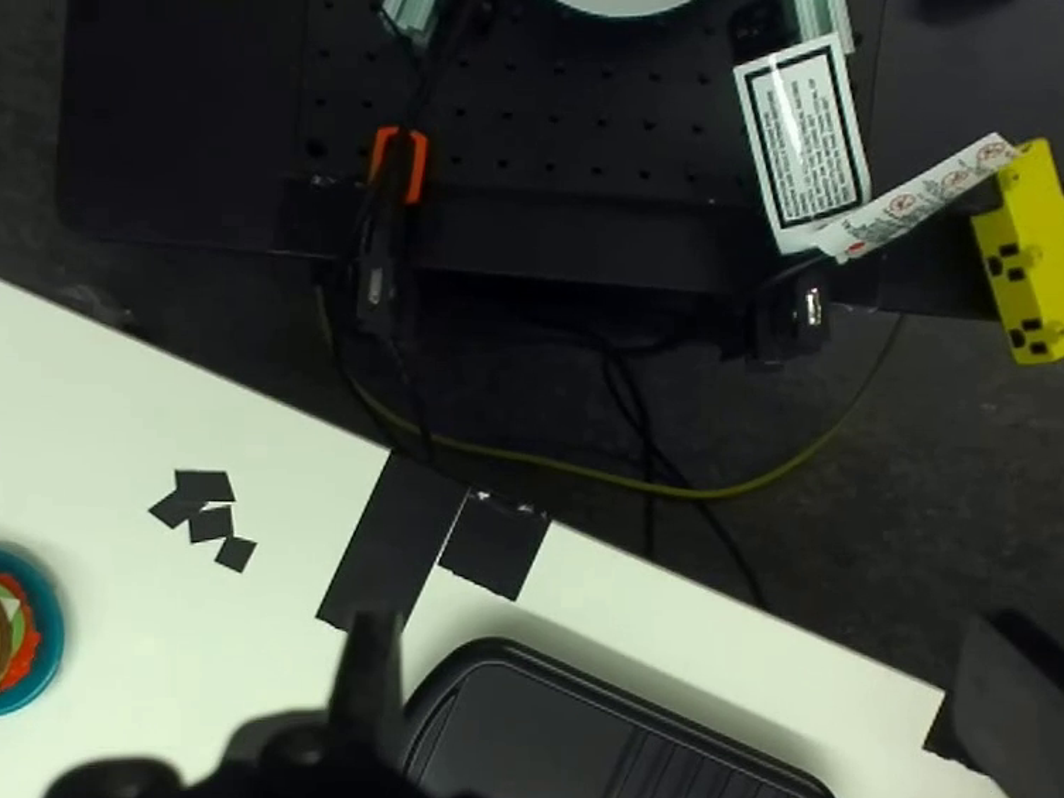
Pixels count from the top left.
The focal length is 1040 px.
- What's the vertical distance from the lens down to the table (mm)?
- Approximately 591 mm
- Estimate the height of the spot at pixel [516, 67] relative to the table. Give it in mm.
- Approximately 18 mm
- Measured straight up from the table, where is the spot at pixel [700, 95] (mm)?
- Approximately 17 mm
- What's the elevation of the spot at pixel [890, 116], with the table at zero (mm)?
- Approximately 16 mm
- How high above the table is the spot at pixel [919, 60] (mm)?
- Approximately 17 mm
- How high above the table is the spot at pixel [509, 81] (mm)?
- Approximately 18 mm
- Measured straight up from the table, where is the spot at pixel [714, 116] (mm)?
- Approximately 17 mm
